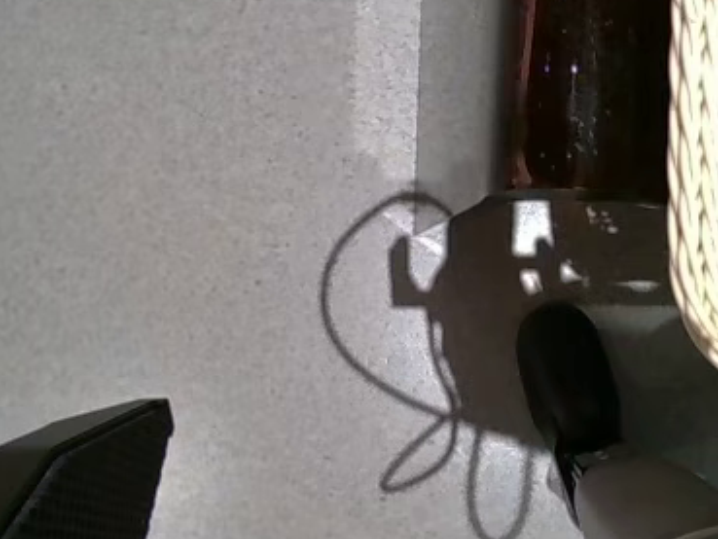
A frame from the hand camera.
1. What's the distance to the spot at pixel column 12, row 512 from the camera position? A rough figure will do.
3 inches.
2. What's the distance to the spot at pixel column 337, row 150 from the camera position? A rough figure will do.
24 inches.
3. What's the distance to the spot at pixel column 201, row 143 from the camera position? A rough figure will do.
24 inches.
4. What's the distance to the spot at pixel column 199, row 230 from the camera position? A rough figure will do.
24 inches.
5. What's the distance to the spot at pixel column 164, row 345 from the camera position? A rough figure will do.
25 inches.
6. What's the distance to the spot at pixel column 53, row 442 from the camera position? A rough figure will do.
3 inches.
